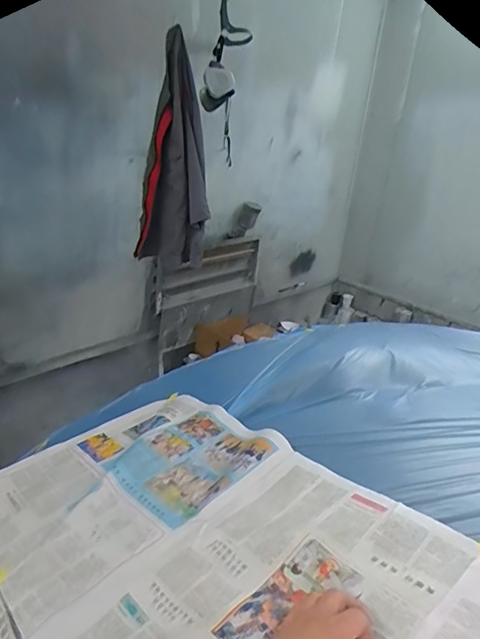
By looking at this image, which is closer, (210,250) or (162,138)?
(162,138)

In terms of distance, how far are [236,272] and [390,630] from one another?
2.101 m

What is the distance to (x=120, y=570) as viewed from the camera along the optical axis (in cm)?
61.9

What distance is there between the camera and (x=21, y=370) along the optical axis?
200.7cm

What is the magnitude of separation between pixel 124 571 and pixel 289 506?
24.1cm

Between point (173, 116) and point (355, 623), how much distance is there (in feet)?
4.729

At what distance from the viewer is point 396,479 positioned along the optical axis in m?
0.755

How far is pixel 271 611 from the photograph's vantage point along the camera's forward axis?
0.562 metres

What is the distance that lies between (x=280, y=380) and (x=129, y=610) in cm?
57.1

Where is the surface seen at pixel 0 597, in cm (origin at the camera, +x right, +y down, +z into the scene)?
(-30.3, 35.2, 61.3)

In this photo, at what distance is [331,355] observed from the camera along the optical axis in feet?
3.615

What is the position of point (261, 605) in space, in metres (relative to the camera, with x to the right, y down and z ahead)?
(0.025, 0.334, 0.567)

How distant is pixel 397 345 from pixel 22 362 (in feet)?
5.031

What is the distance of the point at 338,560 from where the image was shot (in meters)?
0.618

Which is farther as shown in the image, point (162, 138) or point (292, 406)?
point (162, 138)

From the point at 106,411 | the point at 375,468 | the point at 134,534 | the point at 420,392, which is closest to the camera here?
the point at 134,534

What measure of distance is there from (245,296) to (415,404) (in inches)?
69.70

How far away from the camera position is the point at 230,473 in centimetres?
77.2

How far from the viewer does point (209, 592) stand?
23.01 inches

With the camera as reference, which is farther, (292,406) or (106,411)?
(106,411)

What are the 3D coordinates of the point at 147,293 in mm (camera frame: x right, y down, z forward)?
(-431, -120, 2255)

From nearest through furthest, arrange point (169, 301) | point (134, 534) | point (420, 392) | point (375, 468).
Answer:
point (134, 534) < point (375, 468) < point (420, 392) < point (169, 301)

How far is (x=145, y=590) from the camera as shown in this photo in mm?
586
